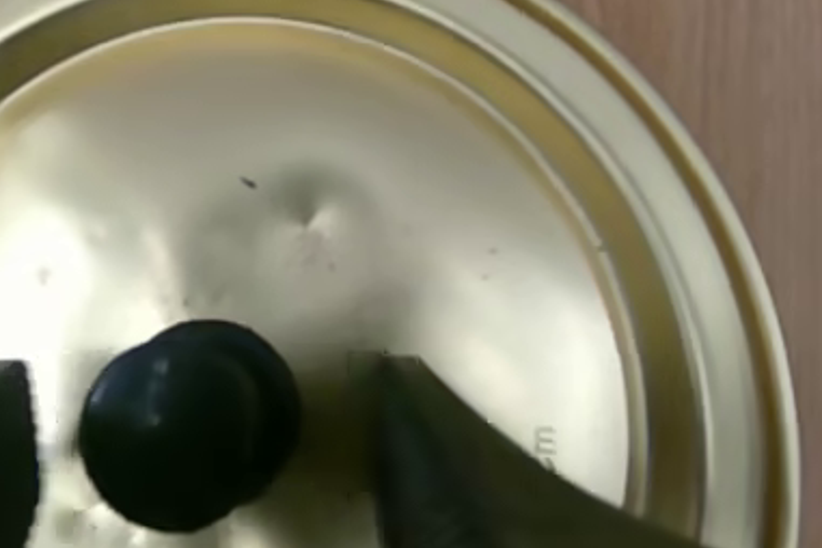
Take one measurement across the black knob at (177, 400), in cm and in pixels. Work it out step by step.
Physical size ≈ 2.5 cm
Edges: (146, 343), (234, 506)
Size in pixels = √((234 − 146)² + (506 − 343)²) = 185 px
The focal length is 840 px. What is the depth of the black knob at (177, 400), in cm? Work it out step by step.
Distance from the camera = focal length × physical size / size in pixels = 840 × 2.5 / 185 = 11.4 cm
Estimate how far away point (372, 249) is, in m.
0.13
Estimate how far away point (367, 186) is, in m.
0.13
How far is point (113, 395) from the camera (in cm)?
11.2
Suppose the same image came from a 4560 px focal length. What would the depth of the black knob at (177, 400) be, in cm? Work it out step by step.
Distance from the camera = focal length × physical size / size in pixels = 4560 × 2.5 / 185 = 61.6 cm
